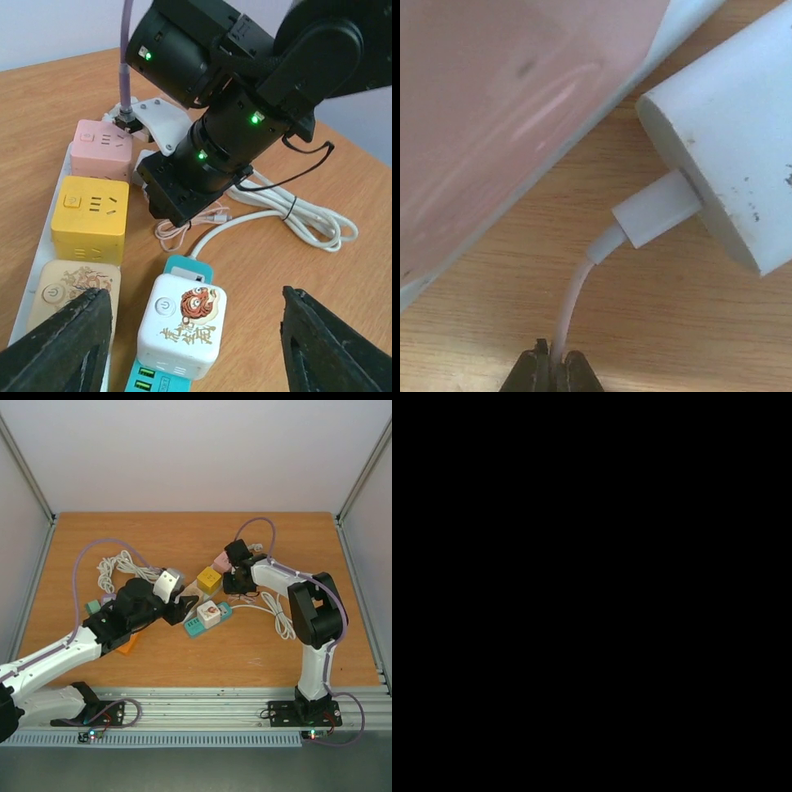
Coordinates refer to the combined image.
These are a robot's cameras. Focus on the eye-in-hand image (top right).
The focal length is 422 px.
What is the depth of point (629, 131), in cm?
10.0
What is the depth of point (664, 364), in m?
0.106
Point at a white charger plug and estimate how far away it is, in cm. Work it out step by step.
Position in the image: (778, 174)
Endpoints: (668, 79), (779, 265)
Span in the image = √((779 - 668)² + (265 - 79)²) = 217 px
True span ≈ 3.7 cm
Distance from the camera = focal length · true span / span in the image = 422 · 3.7 / 217 = 7.2 cm
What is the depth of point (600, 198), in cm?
10.3
